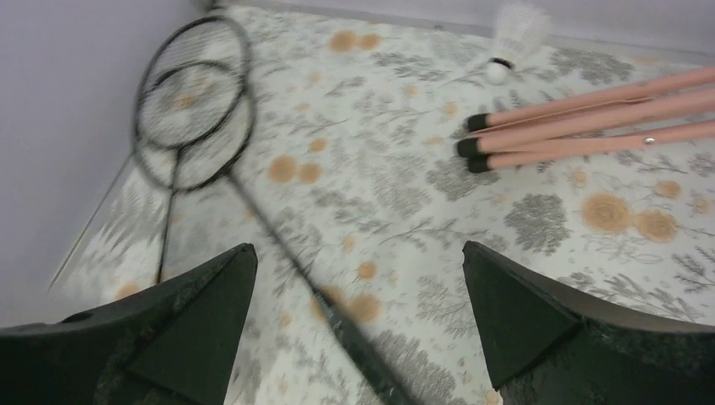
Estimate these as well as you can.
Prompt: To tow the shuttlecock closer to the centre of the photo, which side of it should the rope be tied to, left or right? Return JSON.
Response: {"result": "left"}

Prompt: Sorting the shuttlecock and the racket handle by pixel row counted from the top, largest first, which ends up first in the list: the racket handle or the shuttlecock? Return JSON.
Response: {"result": "the racket handle"}

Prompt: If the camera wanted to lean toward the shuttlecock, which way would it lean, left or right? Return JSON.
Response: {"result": "right"}

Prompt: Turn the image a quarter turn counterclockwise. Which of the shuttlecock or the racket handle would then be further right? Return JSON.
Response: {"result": "the racket handle"}

